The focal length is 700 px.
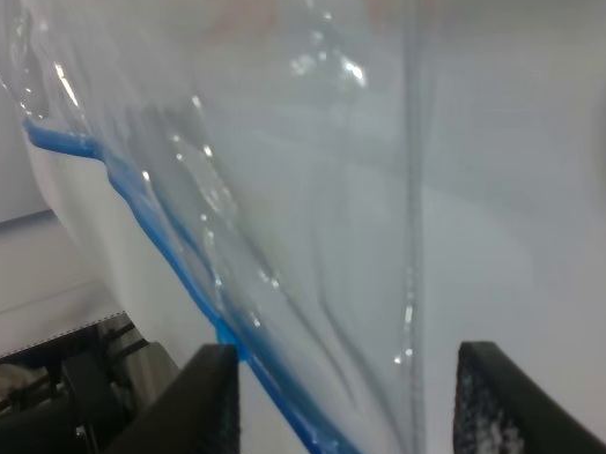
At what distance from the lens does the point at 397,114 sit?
7.09 inches

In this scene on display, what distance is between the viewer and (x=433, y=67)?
0.16 meters

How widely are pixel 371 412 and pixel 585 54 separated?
6.24 inches

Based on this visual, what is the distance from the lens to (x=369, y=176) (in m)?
0.20

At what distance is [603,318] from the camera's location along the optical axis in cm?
14.7

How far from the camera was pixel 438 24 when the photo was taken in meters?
0.16

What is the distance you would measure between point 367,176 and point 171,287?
26.0 cm

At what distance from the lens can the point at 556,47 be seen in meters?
0.13

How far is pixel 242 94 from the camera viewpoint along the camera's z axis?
248 mm

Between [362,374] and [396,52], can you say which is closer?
[396,52]

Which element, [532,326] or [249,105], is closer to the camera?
[532,326]

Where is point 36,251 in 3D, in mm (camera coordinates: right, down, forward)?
(-521, 47, 1414)

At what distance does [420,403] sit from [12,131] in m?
0.78

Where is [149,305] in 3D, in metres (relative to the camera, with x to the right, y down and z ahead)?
(-0.108, 0.055, 0.505)

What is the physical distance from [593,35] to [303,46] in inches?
3.82

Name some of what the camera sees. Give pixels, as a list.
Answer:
- blue strip (163,244)

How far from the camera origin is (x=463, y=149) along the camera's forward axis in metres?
0.16
